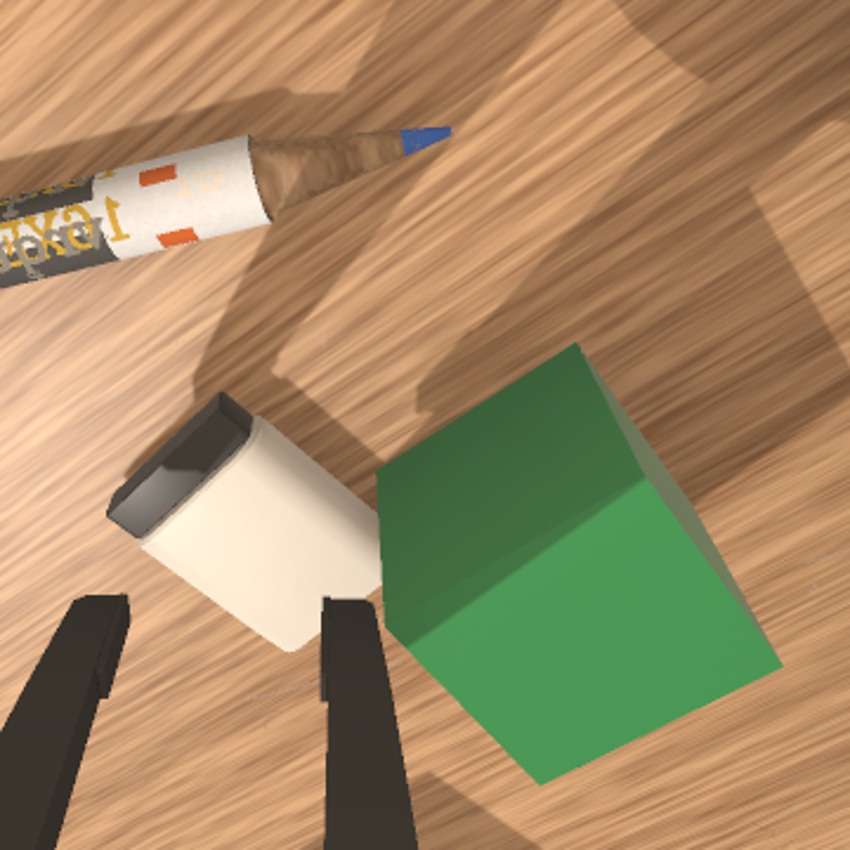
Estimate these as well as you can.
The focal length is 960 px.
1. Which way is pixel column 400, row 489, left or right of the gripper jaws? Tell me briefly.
right
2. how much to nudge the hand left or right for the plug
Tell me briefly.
Roughly 0.2 centimeters right.
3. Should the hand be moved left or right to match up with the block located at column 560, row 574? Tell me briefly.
Right.
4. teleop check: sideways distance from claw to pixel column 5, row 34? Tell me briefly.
Close to 2.6 centimeters left.
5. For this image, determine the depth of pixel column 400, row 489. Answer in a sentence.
I'd estimate 14.0 centimeters.
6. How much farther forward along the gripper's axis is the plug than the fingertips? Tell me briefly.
Approx. 1.7 centimeters.
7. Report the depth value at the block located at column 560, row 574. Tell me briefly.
Close to 11.4 centimeters.
